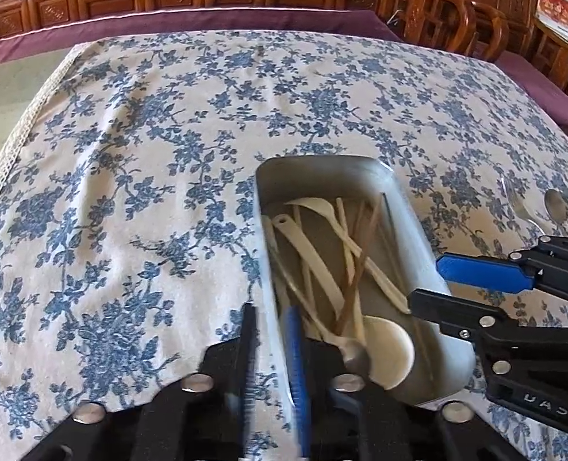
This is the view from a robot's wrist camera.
farther from camera: the surface at [478, 270] than the surface at [221, 90]?
A. Yes
B. No
-> B.
Can you tell if the surface at [175, 116] is more than 80 cm away from the camera?
A. No
B. Yes
-> A.
Please verify whether the lens is less than 23 cm from the surface at [112, 97].
A. Yes
B. No
-> B.
The surface at [46, 391] — depth?
A. 19.1 cm
B. 36.2 cm
-> A.
Estimate how far from the lens the surface at [155, 411] is.
A. 6.7 cm
B. 4.0 cm
C. 11.4 cm
-> A.
